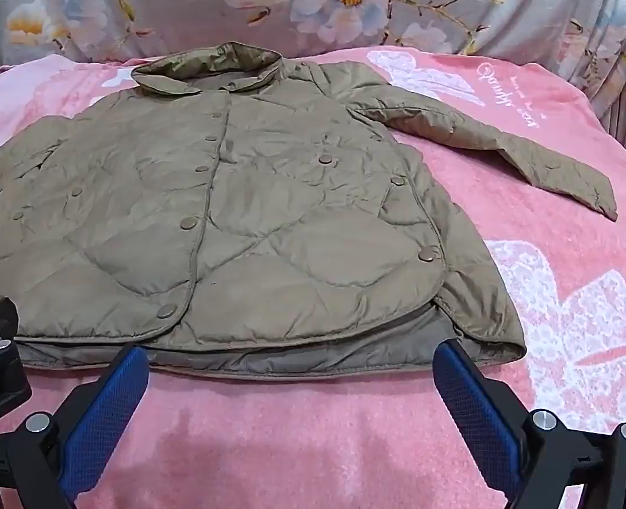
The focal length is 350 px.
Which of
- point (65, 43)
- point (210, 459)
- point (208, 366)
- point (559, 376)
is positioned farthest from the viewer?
point (65, 43)

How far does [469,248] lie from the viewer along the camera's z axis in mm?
279

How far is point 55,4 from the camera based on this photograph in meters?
0.485

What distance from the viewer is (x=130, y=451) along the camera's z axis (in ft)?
0.555

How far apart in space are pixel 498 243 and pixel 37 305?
1.274ft

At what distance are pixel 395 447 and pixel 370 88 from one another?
482 mm

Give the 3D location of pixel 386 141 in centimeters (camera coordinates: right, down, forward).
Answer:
(8.8, -13.2, 40.1)

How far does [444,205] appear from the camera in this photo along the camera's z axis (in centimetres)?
30.9

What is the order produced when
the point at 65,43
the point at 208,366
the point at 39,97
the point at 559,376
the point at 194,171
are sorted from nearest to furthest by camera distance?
the point at 208,366, the point at 559,376, the point at 194,171, the point at 39,97, the point at 65,43

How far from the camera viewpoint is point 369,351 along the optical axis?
0.218 m

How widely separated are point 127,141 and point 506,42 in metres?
0.846

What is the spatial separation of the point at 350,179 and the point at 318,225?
0.250ft

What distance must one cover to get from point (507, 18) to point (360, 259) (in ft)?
2.597

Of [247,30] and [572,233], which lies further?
[247,30]

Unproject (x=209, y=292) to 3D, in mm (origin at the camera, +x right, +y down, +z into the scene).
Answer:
(-67, 25, 222)

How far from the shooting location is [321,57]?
69.7 centimetres

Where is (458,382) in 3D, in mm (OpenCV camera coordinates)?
(42, 37, 92)

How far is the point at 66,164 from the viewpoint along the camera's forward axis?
34.5cm

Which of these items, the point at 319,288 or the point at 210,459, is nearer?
the point at 210,459

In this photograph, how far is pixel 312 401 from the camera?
20.7cm

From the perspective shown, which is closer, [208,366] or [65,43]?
[208,366]

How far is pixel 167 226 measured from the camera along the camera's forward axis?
26.2cm

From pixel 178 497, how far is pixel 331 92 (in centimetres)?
52.2
